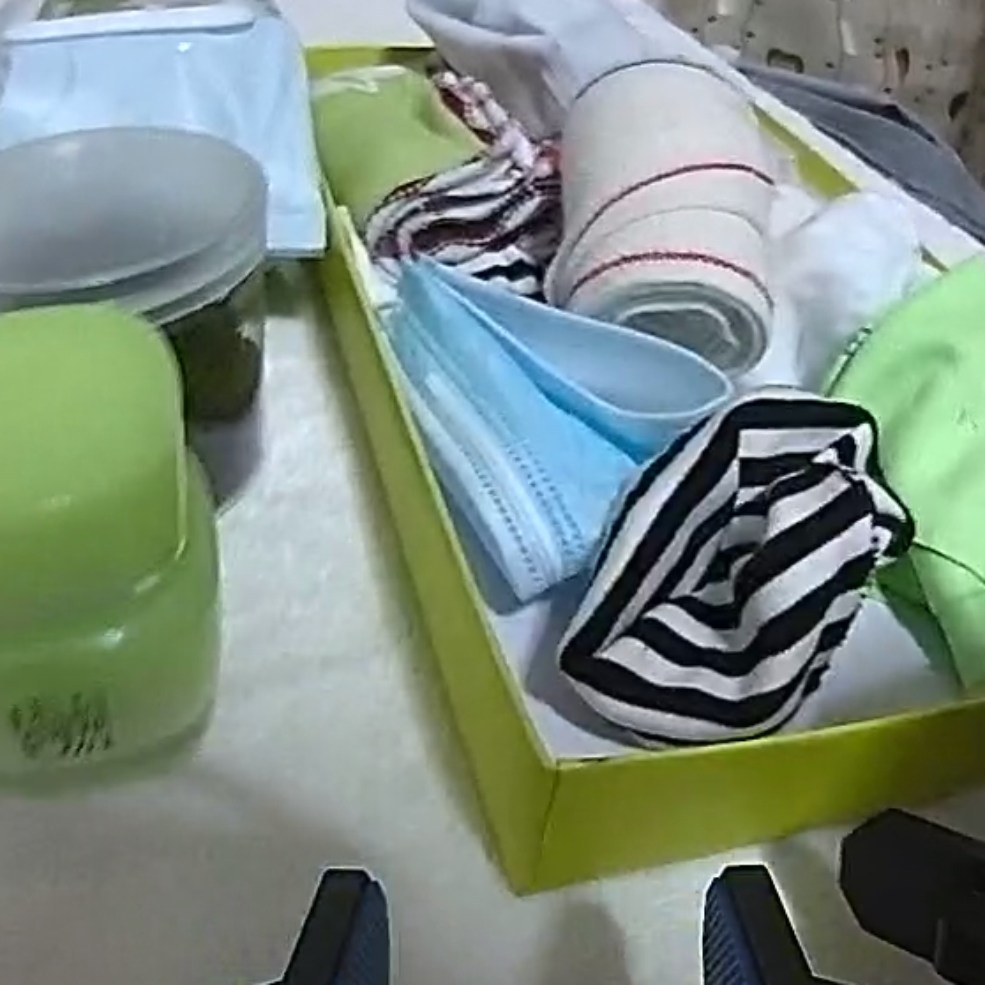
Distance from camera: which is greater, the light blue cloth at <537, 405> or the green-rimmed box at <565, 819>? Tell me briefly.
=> The light blue cloth is the farther one.
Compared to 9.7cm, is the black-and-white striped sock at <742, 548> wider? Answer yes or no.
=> No
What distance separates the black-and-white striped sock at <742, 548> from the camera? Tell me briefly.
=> 17cm or so.
